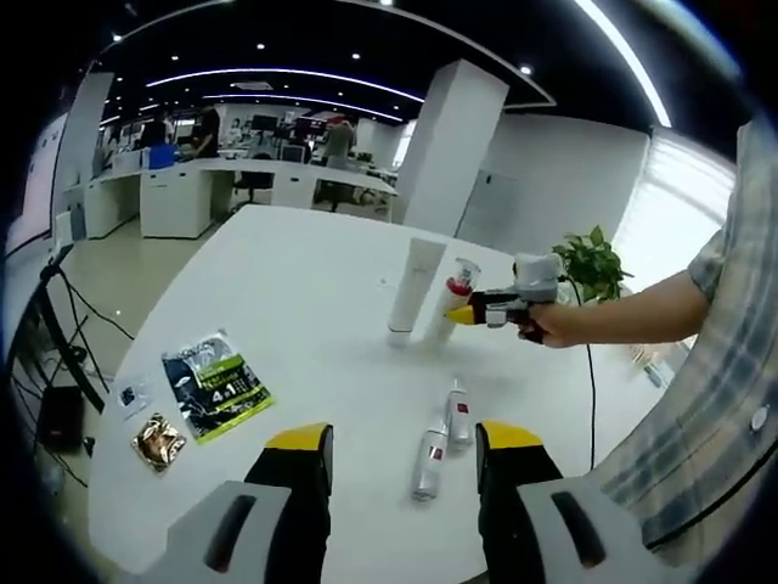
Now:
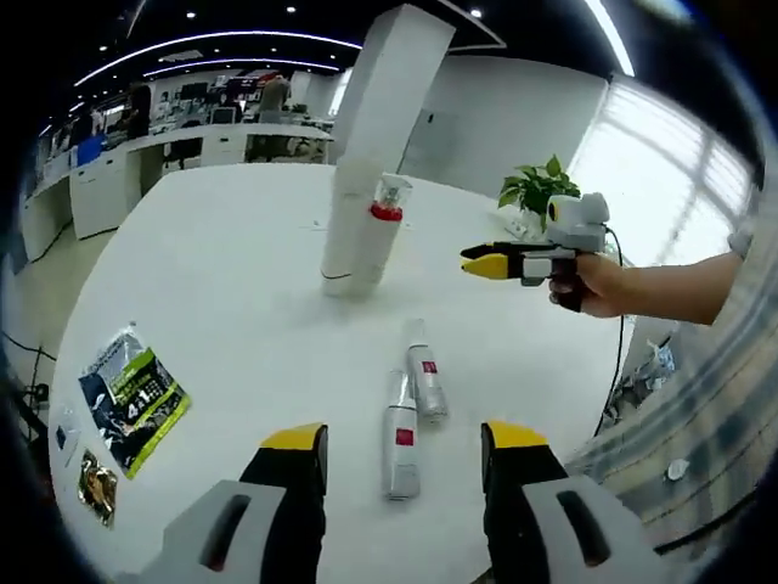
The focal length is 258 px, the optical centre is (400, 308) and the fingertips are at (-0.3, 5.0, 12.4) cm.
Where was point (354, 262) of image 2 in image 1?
[416, 321]
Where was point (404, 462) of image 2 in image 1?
[430, 471]
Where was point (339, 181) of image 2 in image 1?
[412, 259]
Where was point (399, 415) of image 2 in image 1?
[433, 437]
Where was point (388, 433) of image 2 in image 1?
[423, 450]
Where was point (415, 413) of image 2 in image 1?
[446, 438]
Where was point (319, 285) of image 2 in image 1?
[384, 334]
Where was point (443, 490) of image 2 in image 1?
[460, 497]
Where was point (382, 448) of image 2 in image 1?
[417, 461]
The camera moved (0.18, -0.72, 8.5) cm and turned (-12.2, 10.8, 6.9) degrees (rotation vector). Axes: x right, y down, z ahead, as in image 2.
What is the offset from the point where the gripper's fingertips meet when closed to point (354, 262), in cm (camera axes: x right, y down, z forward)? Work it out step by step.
Match in image 1: (416, 321)
Lens distortion: too large to triangulate
Depth ~ 32.0 cm
Right of the camera ~ -5.9 cm
Down from the camera ~ -5.9 cm
From the fingertips = (right, down, depth) - fingertips = (-5.9, -5.9, 32.0) - (-0.3, 5.0, 12.4) = (-5.6, -10.9, 19.6) cm
If I closed now, would that point be between the fingertips? no
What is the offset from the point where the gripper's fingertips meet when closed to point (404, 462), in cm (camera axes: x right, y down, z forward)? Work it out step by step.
Match in image 1: (430, 471)
Lens distortion: too large to triangulate
Depth ~ 17.8 cm
Right of the camera ~ 0.3 cm
Down from the camera ~ 12.2 cm
From the fingertips = (right, down, depth) - fingertips = (0.3, 12.2, 17.8) - (-0.3, 5.0, 12.4) = (0.6, 7.2, 5.4) cm
If I closed now, would that point be between the fingertips? no
